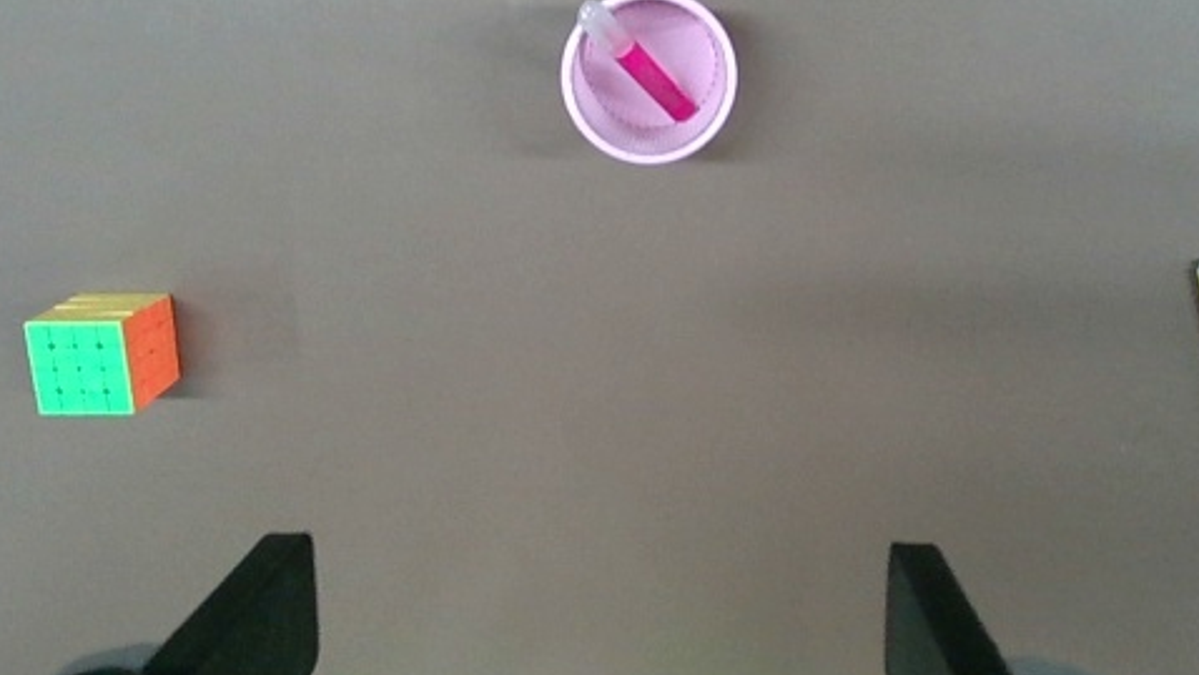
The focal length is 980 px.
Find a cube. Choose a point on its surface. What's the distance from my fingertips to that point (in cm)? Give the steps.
Where the fingertips would meet: at (600, 599), depth ~ 16.4 cm
Cube: at (99, 347), depth ~ 57.5 cm
Ahead = object depth - fingertip depth = 57.5 - 16.4 = 41.1 cm
Right of the fingertips ~ -32.5 cm
Down from the fingertips ~ 0.7 cm
Straight-line distance = sqrt(ahead**2 + right**2 + down**2) = sqrt(41.1**2 + (-32.5)**2 + 0.7**2) = 52.4 cm
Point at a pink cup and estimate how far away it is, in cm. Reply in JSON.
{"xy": [681, 38], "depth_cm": 58.0}
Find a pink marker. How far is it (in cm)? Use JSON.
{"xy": [595, 18], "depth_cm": 48.1}
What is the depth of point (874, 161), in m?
0.607
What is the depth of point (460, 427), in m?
0.650
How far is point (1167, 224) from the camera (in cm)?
61.4
